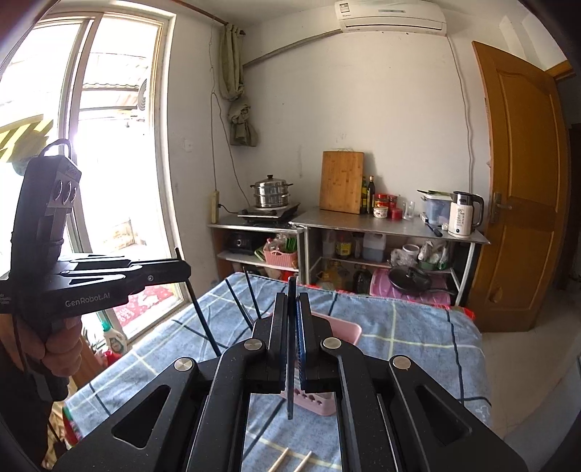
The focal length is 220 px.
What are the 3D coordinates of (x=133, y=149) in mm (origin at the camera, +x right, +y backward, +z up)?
(-2331, -2543, 1413)

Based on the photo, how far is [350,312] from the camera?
53.9 cm

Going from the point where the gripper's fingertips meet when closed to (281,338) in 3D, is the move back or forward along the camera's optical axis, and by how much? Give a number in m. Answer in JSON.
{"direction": "back", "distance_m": 0.047}

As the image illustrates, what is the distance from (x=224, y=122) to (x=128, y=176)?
8.008 feet

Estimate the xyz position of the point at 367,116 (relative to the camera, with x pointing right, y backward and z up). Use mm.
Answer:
(555, -1323, 902)

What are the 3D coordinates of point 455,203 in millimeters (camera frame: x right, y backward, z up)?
(884, -932, 212)

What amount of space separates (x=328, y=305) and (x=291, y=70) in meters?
1.76

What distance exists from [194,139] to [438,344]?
5.414 ft

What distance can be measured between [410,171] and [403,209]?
27.0 centimetres

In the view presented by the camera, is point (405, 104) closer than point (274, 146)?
Yes

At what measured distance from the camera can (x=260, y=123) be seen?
65.25 inches

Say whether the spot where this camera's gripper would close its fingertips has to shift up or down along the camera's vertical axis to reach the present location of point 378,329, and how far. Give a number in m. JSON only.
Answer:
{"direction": "down", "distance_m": 0.165}

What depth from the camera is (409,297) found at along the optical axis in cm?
115.2

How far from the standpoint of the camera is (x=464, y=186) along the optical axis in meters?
1.17

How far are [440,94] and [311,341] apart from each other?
177.1 centimetres

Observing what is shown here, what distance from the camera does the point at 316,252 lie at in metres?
1.54

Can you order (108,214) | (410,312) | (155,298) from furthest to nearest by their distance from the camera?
(108,214) → (155,298) → (410,312)

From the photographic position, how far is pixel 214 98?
136.1 cm

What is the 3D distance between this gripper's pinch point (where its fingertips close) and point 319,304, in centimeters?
48.1

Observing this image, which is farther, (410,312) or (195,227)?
(195,227)

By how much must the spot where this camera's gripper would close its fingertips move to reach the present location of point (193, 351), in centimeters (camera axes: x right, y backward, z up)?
(-21.5, -29.9, -20.6)

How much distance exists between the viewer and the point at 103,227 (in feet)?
9.17

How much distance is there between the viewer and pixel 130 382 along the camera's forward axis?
0.31 m

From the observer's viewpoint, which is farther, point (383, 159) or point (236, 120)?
point (236, 120)

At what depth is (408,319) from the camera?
0.48 metres

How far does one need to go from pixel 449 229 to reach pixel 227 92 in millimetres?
1805

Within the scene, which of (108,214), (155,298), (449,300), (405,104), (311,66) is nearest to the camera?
(449,300)
